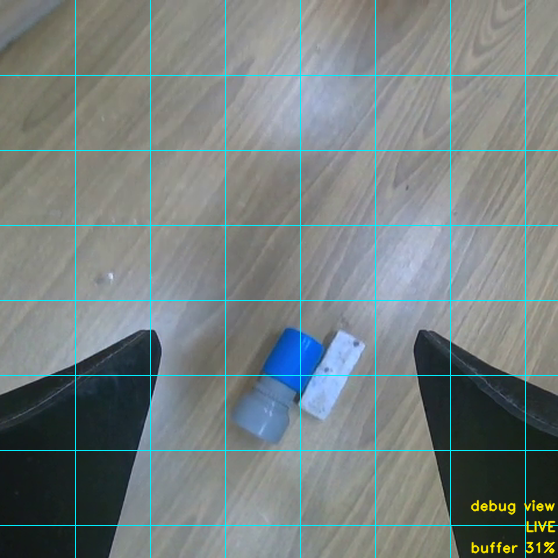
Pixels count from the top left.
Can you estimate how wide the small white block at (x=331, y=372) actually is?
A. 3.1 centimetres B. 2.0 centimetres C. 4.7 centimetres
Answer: B
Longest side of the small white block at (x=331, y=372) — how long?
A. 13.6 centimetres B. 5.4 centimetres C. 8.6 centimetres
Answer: B
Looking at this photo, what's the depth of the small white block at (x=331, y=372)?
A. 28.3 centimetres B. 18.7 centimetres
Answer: A
